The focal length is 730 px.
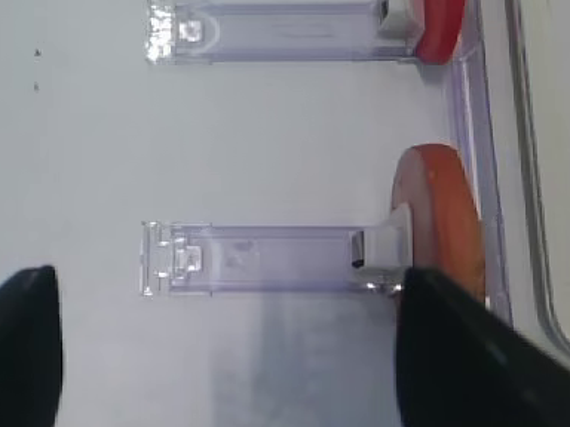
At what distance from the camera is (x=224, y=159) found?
0.388 meters

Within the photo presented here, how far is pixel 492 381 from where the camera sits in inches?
3.49

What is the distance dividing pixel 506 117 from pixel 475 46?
43mm

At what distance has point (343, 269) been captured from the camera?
38.3 cm

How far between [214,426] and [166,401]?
0.026 m

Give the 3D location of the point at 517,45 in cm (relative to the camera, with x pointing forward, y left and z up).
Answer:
(40.6, -12.8, 9.3)

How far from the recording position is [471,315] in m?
0.103

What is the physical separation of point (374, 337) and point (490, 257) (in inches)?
2.85

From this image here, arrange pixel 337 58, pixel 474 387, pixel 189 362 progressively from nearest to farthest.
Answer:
pixel 474 387 < pixel 189 362 < pixel 337 58

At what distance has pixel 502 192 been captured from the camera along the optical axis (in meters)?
0.393

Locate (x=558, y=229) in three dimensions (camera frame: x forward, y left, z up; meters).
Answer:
(0.396, -0.141, -0.007)

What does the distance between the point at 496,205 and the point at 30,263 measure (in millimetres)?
243

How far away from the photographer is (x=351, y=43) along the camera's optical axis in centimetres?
40.2

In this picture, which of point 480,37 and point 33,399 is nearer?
point 33,399

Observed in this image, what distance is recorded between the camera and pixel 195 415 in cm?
36.6

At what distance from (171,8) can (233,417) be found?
0.219 metres

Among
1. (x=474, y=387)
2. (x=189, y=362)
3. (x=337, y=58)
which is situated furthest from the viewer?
(x=337, y=58)

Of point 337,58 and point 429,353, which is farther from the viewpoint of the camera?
point 337,58

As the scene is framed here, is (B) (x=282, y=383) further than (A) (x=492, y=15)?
No

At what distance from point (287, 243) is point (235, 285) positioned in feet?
0.112

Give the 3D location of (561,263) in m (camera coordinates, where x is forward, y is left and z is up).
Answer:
(0.393, -0.141, -0.024)

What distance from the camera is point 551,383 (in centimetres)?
8.7

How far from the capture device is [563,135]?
0.404 meters
